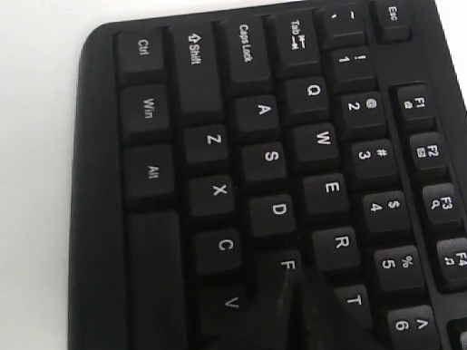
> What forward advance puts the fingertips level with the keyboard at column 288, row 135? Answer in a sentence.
The forward distance from the fingertips along the approach axis to the keyboard at column 288, row 135 is 56 mm.
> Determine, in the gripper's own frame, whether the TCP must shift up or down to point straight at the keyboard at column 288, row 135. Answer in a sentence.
In the end effector's frame, the vertical direction toward the keyboard at column 288, row 135 is up.
